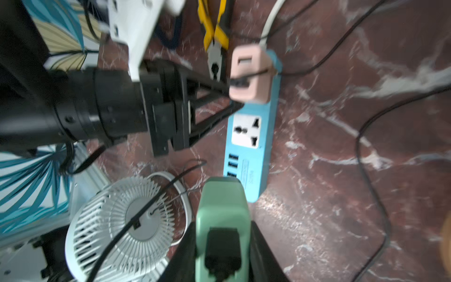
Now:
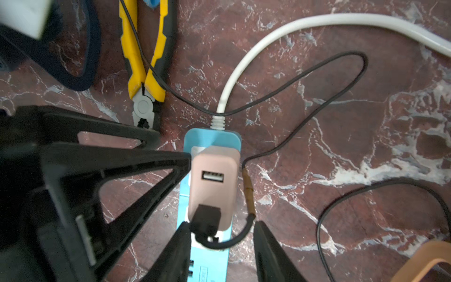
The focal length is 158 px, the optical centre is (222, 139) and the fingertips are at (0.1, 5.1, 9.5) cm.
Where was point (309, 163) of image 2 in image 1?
[350, 77]
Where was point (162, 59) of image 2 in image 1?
[225, 12]
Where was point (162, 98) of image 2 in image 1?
[227, 44]
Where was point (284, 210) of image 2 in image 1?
[321, 126]
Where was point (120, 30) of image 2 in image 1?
[197, 3]
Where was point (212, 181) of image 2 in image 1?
[244, 63]
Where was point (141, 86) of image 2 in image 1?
[212, 39]
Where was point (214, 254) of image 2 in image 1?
[253, 151]
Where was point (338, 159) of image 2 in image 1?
[387, 67]
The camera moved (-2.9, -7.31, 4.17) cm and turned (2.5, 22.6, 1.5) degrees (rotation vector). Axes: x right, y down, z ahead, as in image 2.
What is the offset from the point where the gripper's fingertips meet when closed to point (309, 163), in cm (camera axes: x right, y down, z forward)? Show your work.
Match in image 1: (350, 77)
Lens distortion: small, but non-square pixels can throw off triangulation
Depth ≈ 15.2 cm
Right of the camera = (x - centre x) · depth / focal length = (309 - 222) · 15.2 / 158 = 8.4 cm
Down from the camera = (y - centre y) · depth / focal length = (163 - 139) · 15.2 / 158 = 2.3 cm
From the fingertips = (right, down, depth) - fingertips = (8.4, 2.3, 15.2) - (0.1, 5.1, 9.5) = (8.3, -2.8, 5.7) cm
Would closing now pinch that exact spot? no
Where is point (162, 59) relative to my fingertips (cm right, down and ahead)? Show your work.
Match in image 1: (225, 12)
Lens distortion: small, but non-square pixels can throw off triangulation
Depth ≈ 15.1 cm
Right of the camera ≈ -5.7 cm
Down from the camera ≈ -7.1 cm
From the fingertips = (right, down, depth) - fingertips = (-5.7, -7.1, 15.1) - (0.1, 5.1, 9.5) = (-5.8, -12.2, 5.6) cm
Would closing now pinch that exact spot? no
